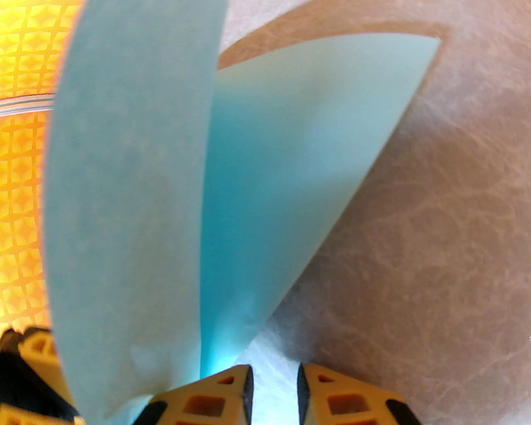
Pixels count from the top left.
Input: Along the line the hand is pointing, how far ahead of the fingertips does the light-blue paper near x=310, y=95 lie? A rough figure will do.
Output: Estimated 2cm.
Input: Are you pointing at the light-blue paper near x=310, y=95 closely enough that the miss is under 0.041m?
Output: No
